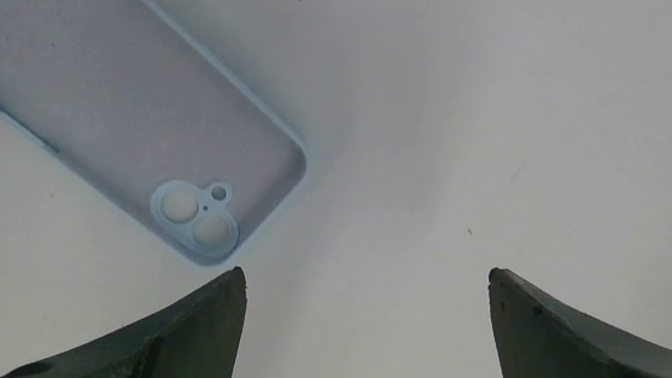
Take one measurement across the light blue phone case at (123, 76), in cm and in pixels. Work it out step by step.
Actual span: about 7.5 cm
Edge pixels: (53, 153), (174, 21)
Apparent span = sqrt((174 - 53)^2 + (153 - 21)^2) = 179 px
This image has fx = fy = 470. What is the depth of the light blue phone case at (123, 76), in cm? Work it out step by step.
Depth = focal length * actual span / apparent span = 470 * 7.5 / 179 = 19.7 cm
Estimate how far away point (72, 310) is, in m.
0.21
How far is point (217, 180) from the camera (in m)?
0.21
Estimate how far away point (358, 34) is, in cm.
20.7
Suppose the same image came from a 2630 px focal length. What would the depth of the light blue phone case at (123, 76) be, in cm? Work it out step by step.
Depth = focal length * actual span / apparent span = 2630 * 7.5 / 179 = 110.2 cm
